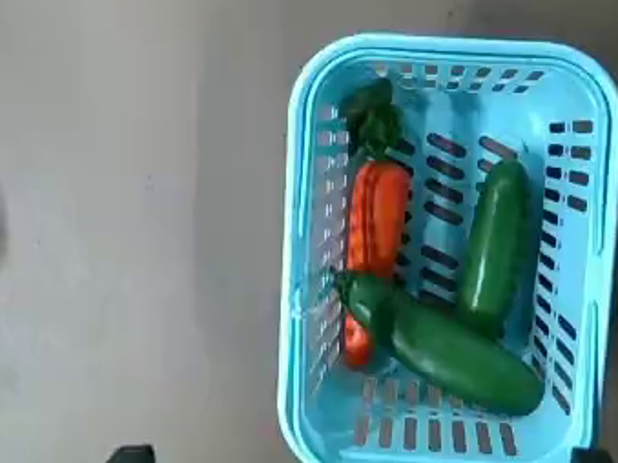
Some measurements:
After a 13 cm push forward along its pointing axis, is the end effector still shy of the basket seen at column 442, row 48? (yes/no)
Yes
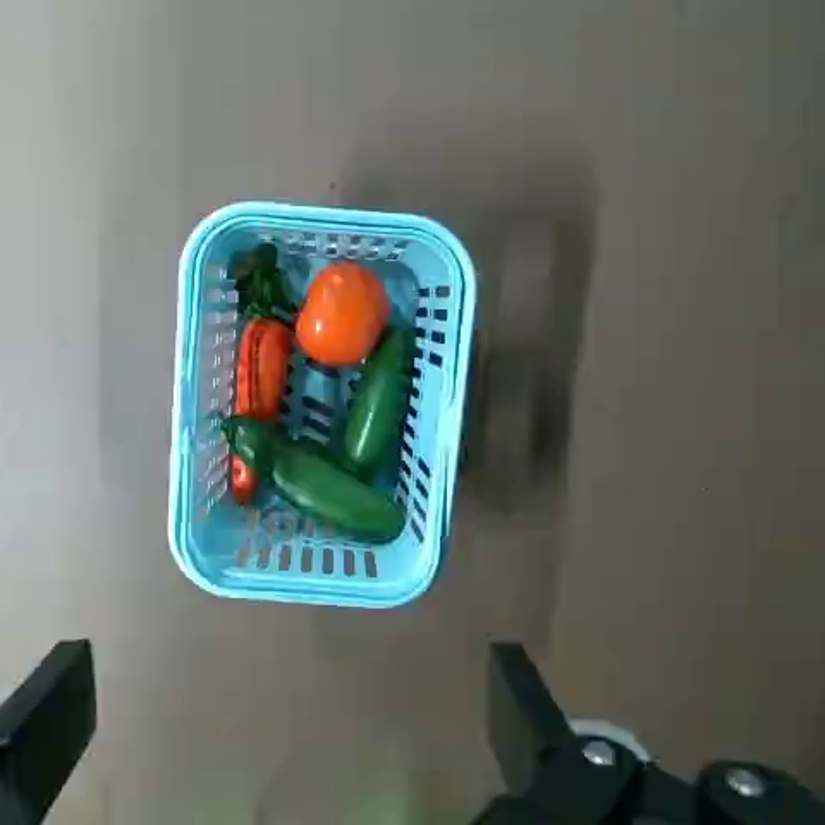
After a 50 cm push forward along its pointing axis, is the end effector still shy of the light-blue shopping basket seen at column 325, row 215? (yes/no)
No
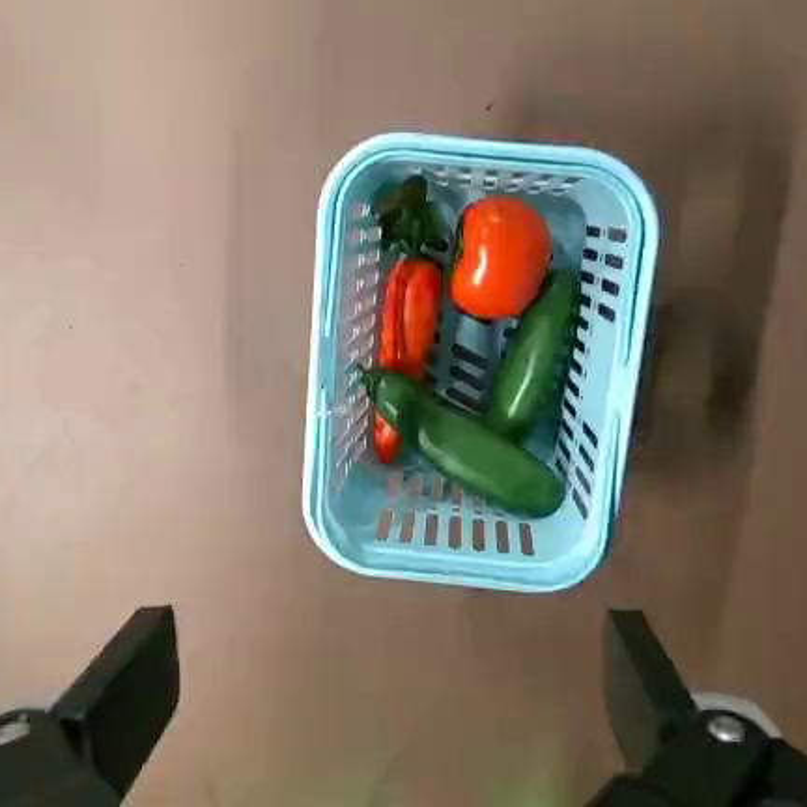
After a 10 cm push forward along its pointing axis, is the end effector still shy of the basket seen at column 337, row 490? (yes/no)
Yes
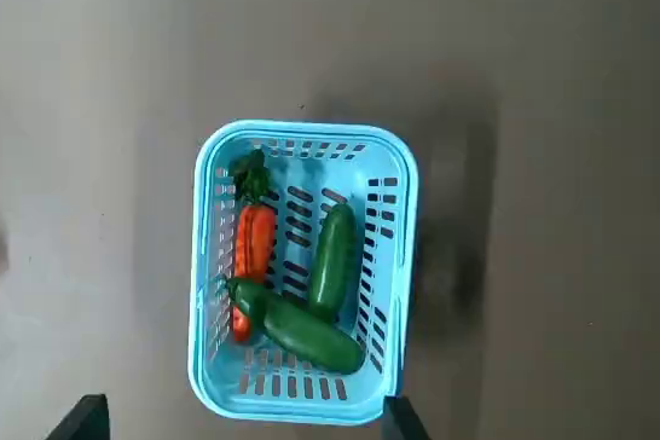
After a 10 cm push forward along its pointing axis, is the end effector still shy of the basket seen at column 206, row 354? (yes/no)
Yes
